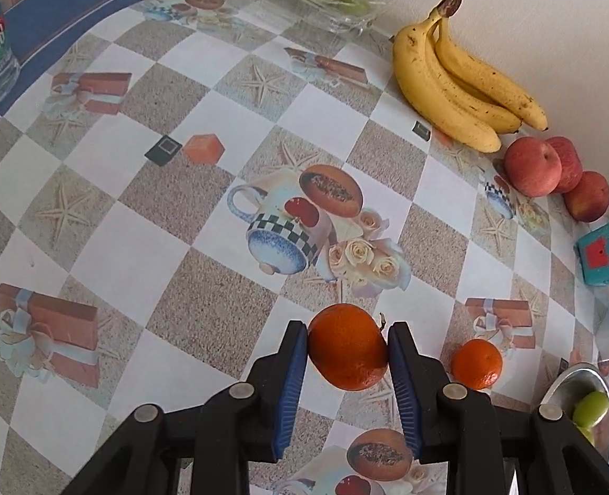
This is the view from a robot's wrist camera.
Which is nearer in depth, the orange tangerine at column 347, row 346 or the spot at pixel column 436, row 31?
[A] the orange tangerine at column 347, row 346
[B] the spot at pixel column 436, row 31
A

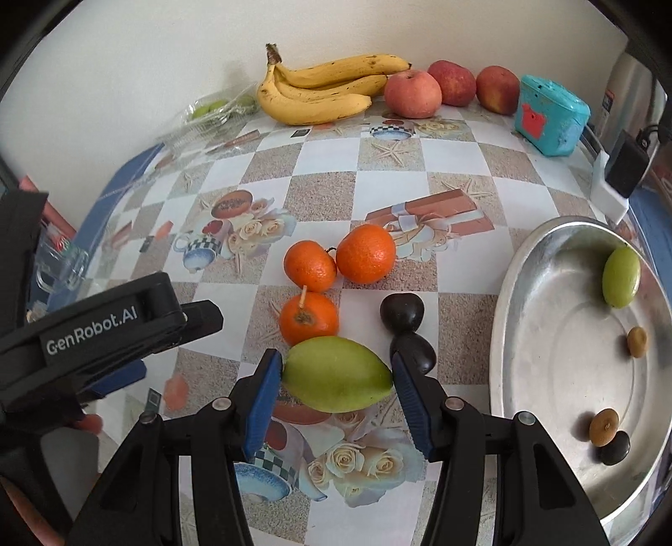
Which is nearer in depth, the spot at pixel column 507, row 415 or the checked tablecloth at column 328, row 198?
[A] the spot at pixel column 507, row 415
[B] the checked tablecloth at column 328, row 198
A

